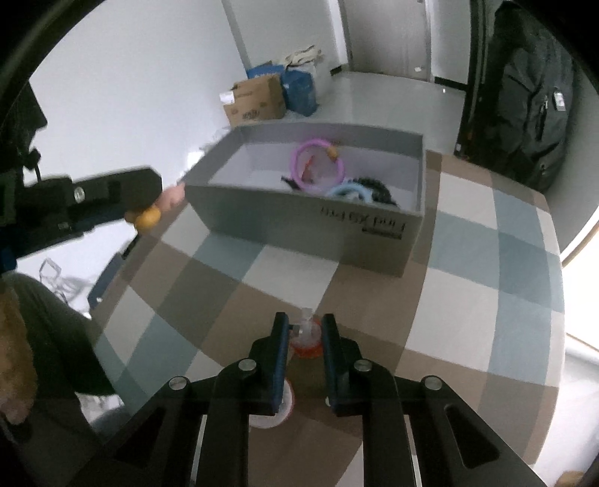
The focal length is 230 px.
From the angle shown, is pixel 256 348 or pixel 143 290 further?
pixel 143 290

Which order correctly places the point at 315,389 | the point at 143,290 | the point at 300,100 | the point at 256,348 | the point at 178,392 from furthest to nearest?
the point at 300,100
the point at 143,290
the point at 315,389
the point at 256,348
the point at 178,392

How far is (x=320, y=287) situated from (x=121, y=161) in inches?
39.05

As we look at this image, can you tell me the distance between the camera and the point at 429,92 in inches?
51.16

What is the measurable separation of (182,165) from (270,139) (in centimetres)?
95.7

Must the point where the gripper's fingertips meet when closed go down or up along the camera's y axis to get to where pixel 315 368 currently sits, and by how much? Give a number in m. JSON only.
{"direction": "down", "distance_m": 0.030}

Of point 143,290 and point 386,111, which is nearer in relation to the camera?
point 143,290

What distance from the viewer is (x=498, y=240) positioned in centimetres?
14.9

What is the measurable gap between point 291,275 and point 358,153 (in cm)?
12.1

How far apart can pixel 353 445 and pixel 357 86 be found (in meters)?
2.060

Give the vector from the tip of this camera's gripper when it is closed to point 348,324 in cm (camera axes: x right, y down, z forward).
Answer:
(2.6, 0.5, 1.3)

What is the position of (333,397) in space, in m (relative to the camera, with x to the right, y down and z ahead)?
(0.009, 0.046, 0.067)

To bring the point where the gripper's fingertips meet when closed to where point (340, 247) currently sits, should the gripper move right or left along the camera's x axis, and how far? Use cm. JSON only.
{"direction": "right", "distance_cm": 2.2}

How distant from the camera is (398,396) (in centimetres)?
6.0

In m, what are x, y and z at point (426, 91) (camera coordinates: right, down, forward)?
(0.990, -1.382, 1.315)

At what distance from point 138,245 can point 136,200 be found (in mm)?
198

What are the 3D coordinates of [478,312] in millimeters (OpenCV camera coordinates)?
(120, 37, 125)

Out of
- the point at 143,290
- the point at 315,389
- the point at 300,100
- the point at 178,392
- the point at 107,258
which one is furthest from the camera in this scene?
the point at 300,100

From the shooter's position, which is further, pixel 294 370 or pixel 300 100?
pixel 300 100

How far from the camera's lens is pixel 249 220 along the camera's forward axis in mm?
167

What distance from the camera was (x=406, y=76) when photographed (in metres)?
1.548

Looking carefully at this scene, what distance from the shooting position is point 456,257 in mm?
151

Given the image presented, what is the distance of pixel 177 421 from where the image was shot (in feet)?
0.159

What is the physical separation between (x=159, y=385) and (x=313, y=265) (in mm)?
158

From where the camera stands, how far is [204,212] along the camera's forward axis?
0.185 metres

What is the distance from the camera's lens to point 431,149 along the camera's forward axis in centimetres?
87.3

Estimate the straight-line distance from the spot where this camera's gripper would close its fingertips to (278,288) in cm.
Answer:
4.6
